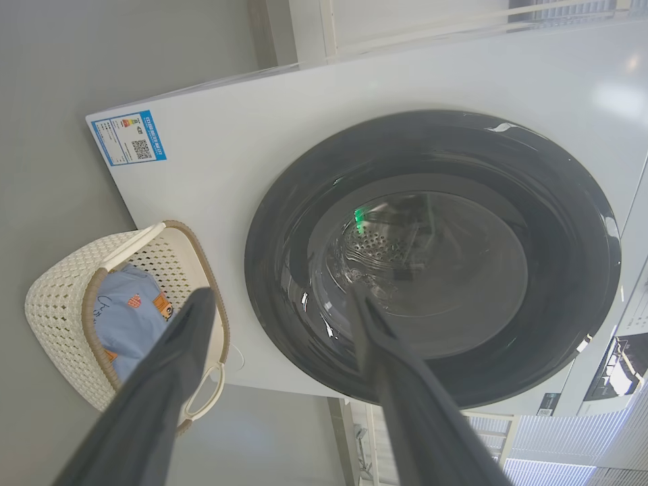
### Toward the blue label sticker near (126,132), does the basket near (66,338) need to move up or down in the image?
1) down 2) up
2) up

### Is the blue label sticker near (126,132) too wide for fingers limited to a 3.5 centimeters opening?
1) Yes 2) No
1) Yes

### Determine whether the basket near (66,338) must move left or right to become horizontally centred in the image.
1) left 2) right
2) right

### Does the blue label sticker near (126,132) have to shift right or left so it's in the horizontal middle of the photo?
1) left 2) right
2) right

